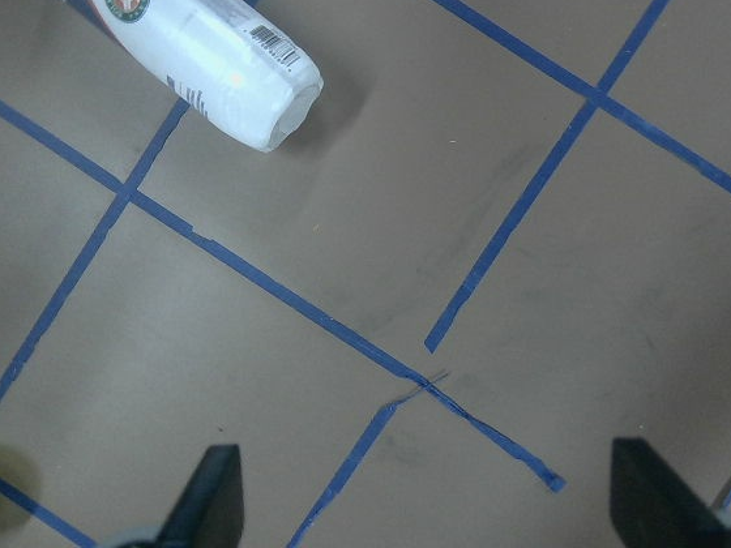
Query: How far left or right should I steer the arm to line up with the can (mm)? Digits only. Count right as positive.
Result: -122
Query: Would the can remain out ahead of the end effector after it moves 90 millimetres forward? (Y/N)
Result: Y.
